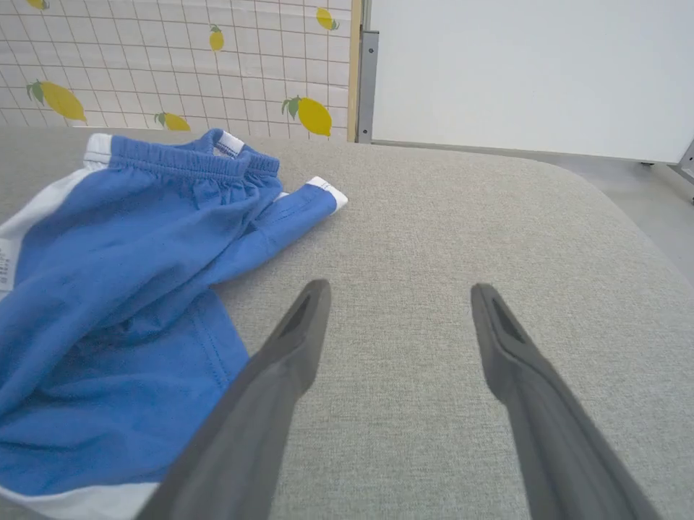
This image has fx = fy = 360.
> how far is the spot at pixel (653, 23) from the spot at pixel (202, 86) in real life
~45.1 inches
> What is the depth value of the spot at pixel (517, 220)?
~12.5 inches
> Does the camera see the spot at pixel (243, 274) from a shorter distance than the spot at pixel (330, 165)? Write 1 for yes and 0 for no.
1
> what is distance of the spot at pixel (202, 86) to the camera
~32.8 inches
